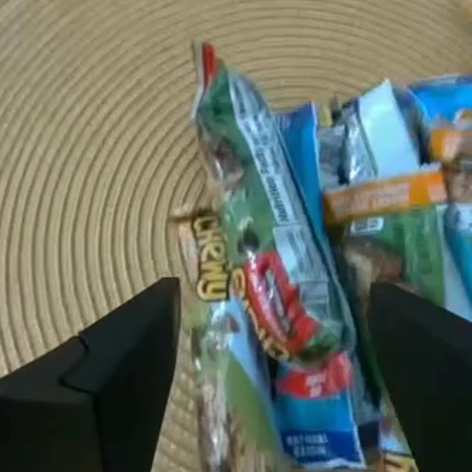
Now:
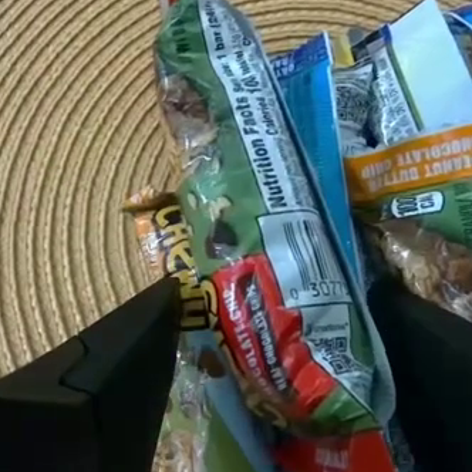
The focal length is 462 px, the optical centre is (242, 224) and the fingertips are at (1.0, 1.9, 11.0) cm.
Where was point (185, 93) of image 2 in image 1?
[220, 144]
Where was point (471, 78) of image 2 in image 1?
[410, 141]
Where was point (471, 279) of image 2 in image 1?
[399, 274]
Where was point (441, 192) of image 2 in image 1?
[383, 217]
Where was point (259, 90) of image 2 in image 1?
[269, 143]
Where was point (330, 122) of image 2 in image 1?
[314, 167]
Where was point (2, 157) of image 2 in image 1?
[75, 179]
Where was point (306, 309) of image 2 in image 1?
[302, 284]
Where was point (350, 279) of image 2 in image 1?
[329, 267]
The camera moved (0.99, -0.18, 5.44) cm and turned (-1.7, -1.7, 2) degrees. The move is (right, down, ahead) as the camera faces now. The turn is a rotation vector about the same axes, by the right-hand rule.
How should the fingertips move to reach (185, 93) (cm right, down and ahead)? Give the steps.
Match in image 1: (220, 144)
Lens distortion: small
Without the rotation = (220, 144) rotated by (1.7, 1.7, -2) degrees = (231, 130)
Shift in x = 231 − 185 = 46 px
Pixels from centre = 231 − 242 = -11 px
Depth = (focal length × move right − pixels from centre × move ahead) / shift = (462 × 0.99 − (-11) × 5.44) / 46 = (457.38 − (-59.84)) / 46 = 517.22 / 46 = 11.2 cm
Right of the camera = (x − centre x) × depth / focal length = (185 − 242) × 11.2 / 462 = -1.4 cm
Down from the camera = (y − centre y) × depth / focal length = (93 − 224) × 11.2 / 462 = -3.2 cm
From the fingertips = (right, down, depth) − fingertips = (-1.4, -3.2, 11.2) − (1.0, 1.9, 11.0) = (-2.4, -5.1, 0.2) cm
Between the fingers? no
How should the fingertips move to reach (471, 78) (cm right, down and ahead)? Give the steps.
Match in image 1: (410, 141)
Lens distortion: small
Without the rotation = (410, 141) rotated by (1.7, 1.7, -2) degrees = (423, 120)
Shift in x = 423 − 471 = -48 px
Pixels from centre = 423 − 242 = 181 px
Depth = (focal length × move right − pixels from centre × move ahead) / shift = (462 × 0.99 − 181 × 5.44) / (-48) = (457.38 − 984.64) / (-48) = -527.26 / (-48) = 11.0 cm
Right of the camera = (x − centre x) × depth / focal length = (471 − 242) × 11.0 / 462 = 5.5 cm
Down from the camera = (y − centre y) × depth / focal length = (78 − 224) × 11.0 / 462 = -3.5 cm
From the fingertips = (right, down, depth) − fingertips = (5.5, -3.5, 11.0) − (1.0, 1.9, 11.0) = (4.5, -5.4, 0.0) cm
Between the fingers? no
